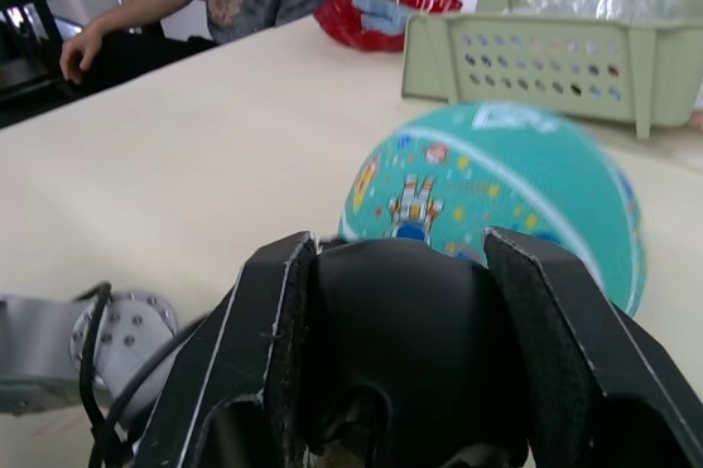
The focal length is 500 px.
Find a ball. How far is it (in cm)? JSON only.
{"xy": [470, 168], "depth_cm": 23.7}
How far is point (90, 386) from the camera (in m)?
0.265
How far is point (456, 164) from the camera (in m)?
0.241
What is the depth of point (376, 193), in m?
0.262
